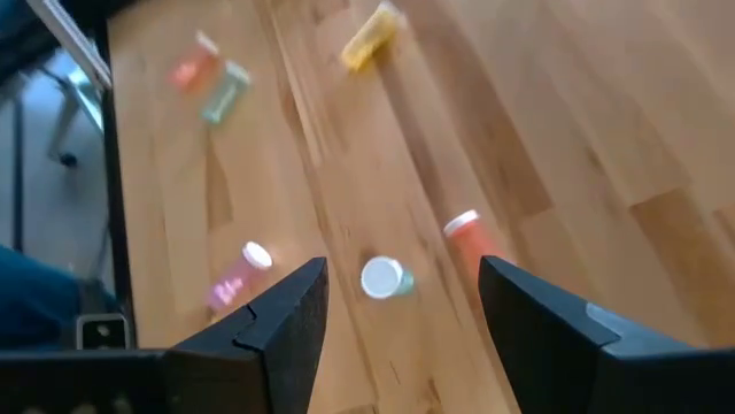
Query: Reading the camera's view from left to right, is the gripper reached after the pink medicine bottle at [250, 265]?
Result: yes
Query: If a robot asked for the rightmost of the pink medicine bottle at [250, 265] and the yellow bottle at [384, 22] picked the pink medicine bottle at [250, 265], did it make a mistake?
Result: yes
